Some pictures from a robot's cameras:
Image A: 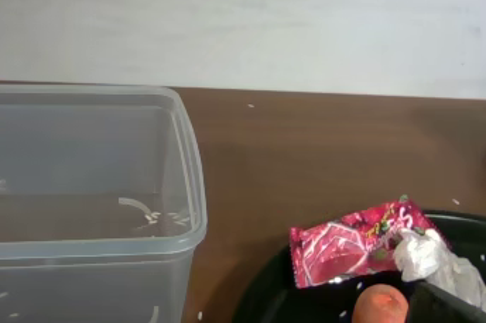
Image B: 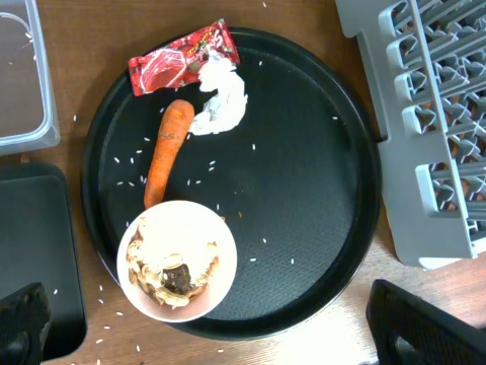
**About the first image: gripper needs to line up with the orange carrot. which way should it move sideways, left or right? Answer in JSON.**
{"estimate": "right"}

